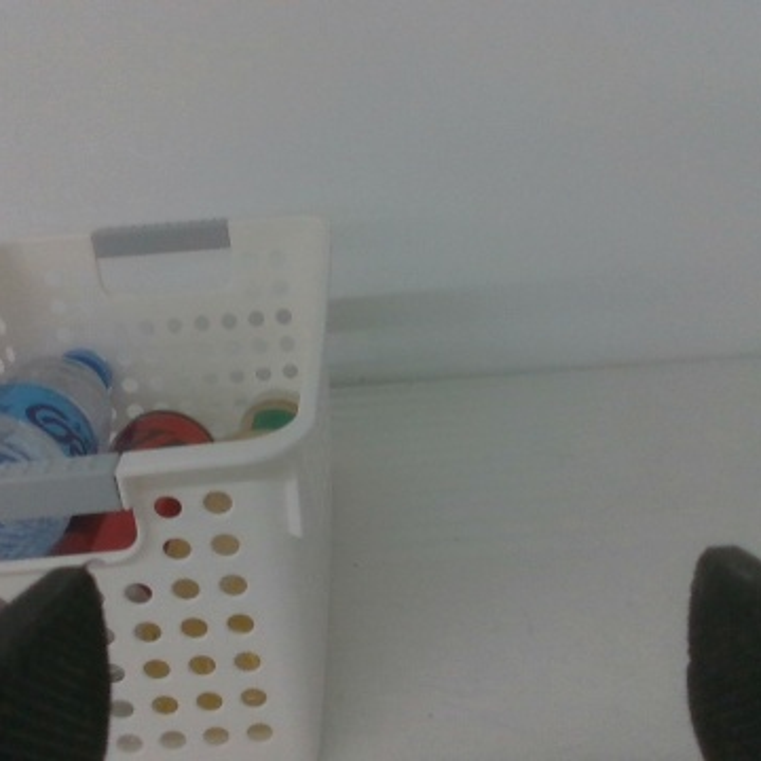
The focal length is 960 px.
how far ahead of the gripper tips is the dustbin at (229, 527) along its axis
139 mm
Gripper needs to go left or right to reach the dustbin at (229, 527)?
left
